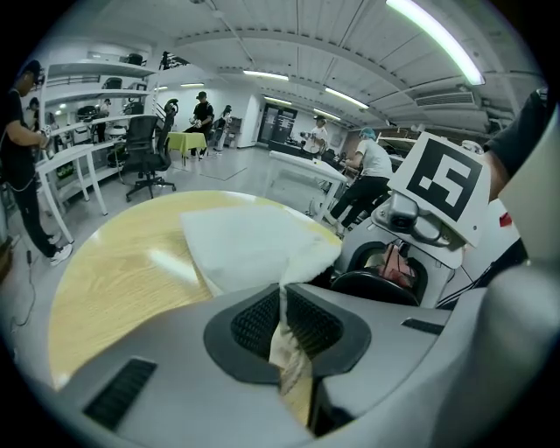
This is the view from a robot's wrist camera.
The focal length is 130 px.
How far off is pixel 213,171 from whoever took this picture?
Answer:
About 2.55m
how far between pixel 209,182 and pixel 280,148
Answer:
About 1.63m
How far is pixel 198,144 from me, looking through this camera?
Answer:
About 2.49m
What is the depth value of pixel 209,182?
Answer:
About 2.10m
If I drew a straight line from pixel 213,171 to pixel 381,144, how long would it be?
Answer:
About 4.42m
